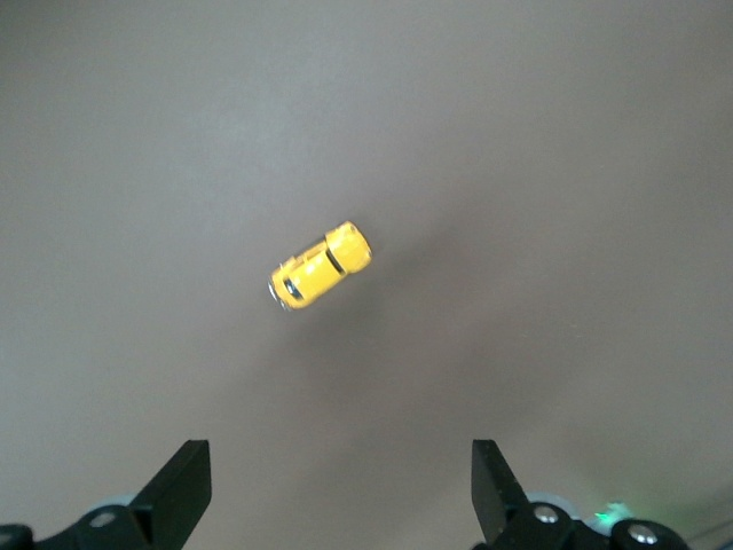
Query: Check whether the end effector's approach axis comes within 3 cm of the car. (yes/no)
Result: No.
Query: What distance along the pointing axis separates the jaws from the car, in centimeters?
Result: 28.3 cm.
